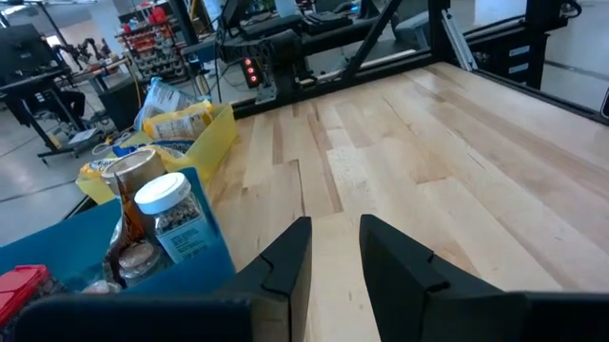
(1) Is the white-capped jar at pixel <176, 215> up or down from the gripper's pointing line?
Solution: Down.
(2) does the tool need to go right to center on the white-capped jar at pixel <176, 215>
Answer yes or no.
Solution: No.
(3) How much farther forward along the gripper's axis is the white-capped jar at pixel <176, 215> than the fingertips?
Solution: About 5.5 inches.
